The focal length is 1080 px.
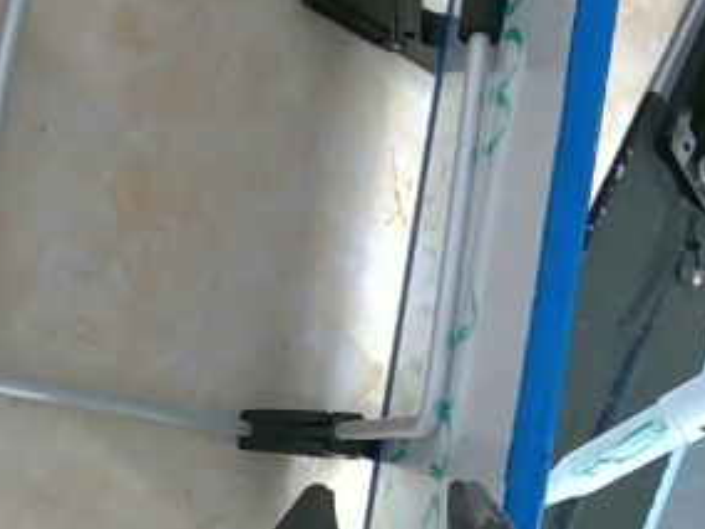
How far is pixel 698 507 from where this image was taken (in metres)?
0.536

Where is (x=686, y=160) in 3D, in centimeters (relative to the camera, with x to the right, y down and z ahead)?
(16.2, -5.0, 52.2)

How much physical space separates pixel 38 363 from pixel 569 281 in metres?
0.186

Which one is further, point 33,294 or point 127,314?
point 127,314

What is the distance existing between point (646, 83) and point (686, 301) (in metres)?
0.108

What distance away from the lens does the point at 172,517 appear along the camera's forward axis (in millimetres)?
323

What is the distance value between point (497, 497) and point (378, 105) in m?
0.256

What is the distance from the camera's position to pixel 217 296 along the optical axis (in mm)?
337

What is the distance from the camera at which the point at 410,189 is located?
0.398 m

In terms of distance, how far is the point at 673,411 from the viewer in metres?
0.187

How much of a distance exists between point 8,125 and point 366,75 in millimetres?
136

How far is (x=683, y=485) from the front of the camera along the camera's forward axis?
52.6 cm

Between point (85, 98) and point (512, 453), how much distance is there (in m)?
0.202

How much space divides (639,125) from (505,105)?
34.2cm

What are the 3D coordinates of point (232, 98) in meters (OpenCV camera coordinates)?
(-0.037, -0.051, 0.344)

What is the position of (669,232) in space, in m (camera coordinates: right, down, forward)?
(0.154, -0.015, 0.519)

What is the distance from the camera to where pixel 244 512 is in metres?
0.341

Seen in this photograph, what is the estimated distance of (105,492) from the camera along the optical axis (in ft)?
1.007

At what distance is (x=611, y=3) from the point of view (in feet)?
0.526
